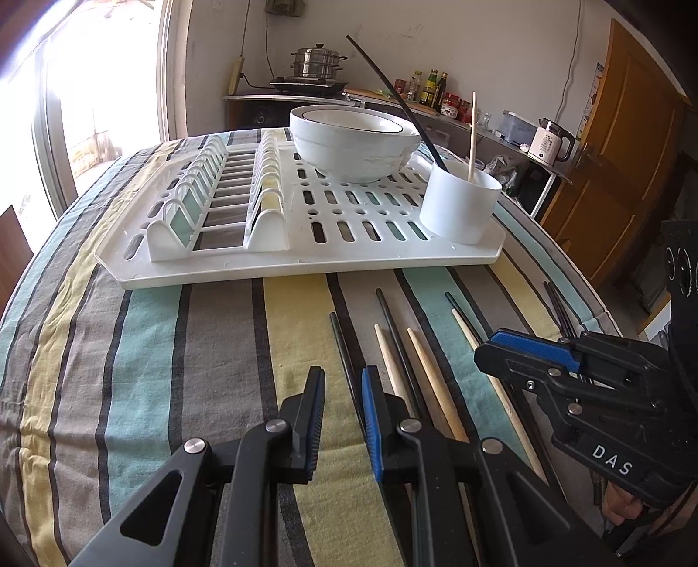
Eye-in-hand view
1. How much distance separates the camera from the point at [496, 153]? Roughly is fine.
124 cm
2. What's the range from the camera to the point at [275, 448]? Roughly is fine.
7 cm
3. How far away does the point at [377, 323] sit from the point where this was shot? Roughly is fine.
17 cm
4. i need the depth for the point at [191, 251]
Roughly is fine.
17 cm
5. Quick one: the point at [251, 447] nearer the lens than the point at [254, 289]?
Yes
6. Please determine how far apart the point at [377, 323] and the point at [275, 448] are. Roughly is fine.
11 cm
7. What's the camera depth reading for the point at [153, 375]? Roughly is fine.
12 cm
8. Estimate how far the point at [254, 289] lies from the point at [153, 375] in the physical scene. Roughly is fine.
9 cm
